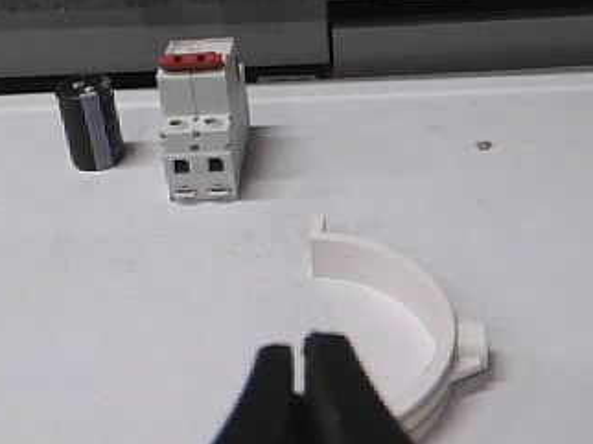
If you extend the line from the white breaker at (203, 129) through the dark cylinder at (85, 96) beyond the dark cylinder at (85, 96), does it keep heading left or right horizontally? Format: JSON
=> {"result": "left"}
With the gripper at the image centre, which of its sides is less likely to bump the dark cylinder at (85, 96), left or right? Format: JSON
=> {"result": "right"}
